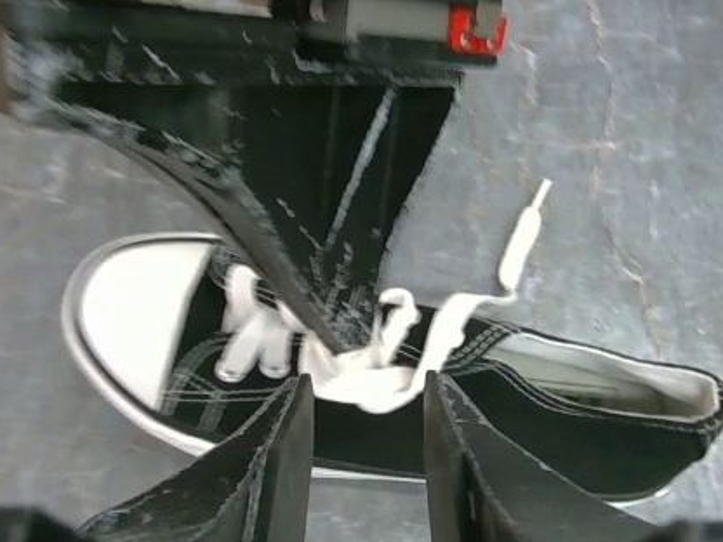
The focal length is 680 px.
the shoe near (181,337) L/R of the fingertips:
left
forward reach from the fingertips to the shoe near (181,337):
0.078 meters
